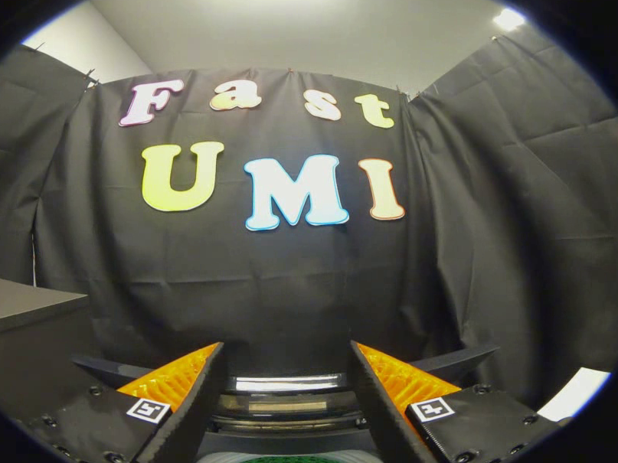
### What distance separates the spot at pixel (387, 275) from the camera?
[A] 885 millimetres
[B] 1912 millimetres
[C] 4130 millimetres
A

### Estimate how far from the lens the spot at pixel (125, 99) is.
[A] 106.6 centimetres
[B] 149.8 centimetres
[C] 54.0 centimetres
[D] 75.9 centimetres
D

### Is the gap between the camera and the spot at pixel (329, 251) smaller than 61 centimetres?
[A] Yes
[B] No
B

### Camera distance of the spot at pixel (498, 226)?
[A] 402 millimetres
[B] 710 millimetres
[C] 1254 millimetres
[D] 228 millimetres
B

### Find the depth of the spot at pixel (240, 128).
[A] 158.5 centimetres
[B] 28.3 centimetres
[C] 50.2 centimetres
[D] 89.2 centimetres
D

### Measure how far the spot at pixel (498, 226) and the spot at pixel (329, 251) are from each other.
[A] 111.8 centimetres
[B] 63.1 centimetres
B

